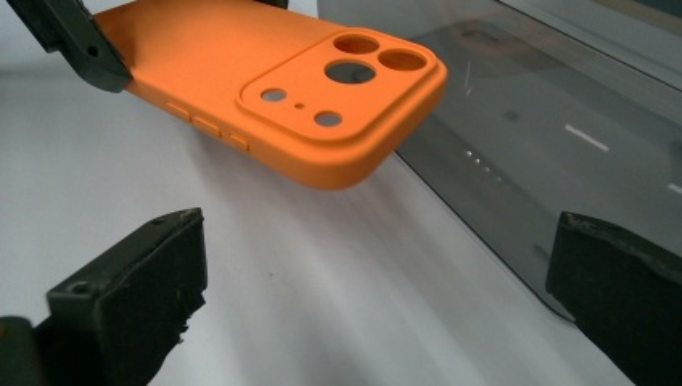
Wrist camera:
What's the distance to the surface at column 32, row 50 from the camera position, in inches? 11.3 inches
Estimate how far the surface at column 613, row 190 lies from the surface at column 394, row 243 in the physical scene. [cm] 12.2 centimeters
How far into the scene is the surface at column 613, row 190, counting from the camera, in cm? 18.3 centimeters
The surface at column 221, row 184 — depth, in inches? 7.6 inches
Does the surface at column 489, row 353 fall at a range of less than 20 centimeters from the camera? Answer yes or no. yes
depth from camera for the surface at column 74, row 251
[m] 0.167 meters
